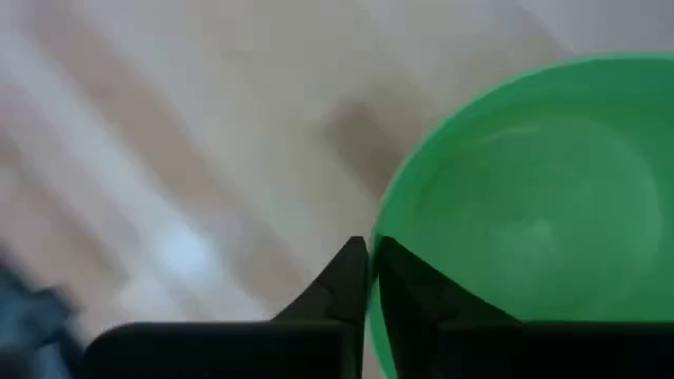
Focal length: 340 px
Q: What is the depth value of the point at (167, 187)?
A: 18.2 centimeters
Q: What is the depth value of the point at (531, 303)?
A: 13.3 centimeters
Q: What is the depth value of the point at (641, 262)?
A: 12.2 centimeters
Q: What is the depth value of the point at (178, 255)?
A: 19.3 centimeters
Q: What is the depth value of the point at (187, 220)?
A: 18.4 centimeters
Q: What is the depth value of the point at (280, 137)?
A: 15.5 centimeters
